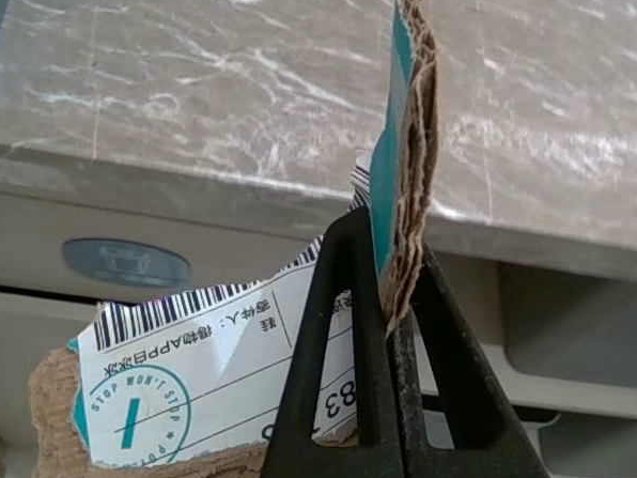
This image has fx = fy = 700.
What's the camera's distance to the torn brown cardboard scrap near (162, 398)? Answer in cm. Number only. 12.6
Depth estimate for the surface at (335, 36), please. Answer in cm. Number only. 43.5
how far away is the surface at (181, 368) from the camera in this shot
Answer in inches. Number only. 5.0
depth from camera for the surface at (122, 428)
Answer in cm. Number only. 12.6
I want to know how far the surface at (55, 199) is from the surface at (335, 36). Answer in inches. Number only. 8.2
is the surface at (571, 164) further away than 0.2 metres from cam Yes.
